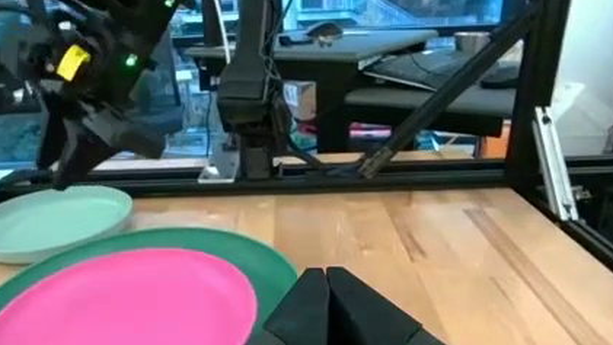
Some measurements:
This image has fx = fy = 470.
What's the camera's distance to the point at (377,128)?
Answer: approximately 98.2 cm
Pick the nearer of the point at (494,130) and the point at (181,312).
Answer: the point at (181,312)
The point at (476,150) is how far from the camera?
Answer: approximately 86.6 cm
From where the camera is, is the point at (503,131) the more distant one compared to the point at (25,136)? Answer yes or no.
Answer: no
